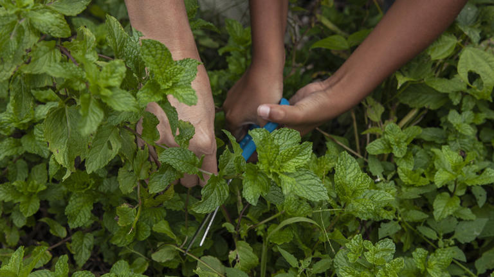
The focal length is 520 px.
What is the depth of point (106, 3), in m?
0.729
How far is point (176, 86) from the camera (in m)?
0.378
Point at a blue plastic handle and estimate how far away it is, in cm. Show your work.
Position in the image: (248, 139)
Edge pixels: (242, 155), (287, 100)
Span in pixels = √((287 − 242)² + (155 − 100)²) = 71 px
Actual span ≈ 7.5 cm
Depth = focal length × actual span / span in pixels = 520 × 7.5 / 71 = 54.9 cm
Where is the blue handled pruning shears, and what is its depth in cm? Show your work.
Position in the image: (247, 155)
Edge pixels: (185, 254), (282, 98)
Span in pixels = √((282 − 185)² + (254 − 98)²) = 184 px
Actual span ≈ 19.2 cm
Depth = focal length × actual span / span in pixels = 520 × 19.2 / 184 = 54.3 cm
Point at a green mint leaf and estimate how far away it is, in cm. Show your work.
Position in the image: (65, 136)
Edge pixels: (58, 108), (74, 170)
Span in pixels = √((74 − 58)² + (170 − 108)²) = 64 px
Actual span ≈ 4.8 cm
Depth = focal length × actual span / span in pixels = 520 × 4.8 / 64 = 39.0 cm
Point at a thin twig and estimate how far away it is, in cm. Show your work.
Position in the image: (341, 144)
Edge pixels: (316, 128), (367, 160)
Span in pixels = √((367 − 316)² + (160 − 128)²) = 60 px
Actual span ≈ 6.8 cm
Depth = focal length × actual span / span in pixels = 520 × 6.8 / 60 = 58.9 cm
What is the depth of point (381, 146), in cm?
55.6
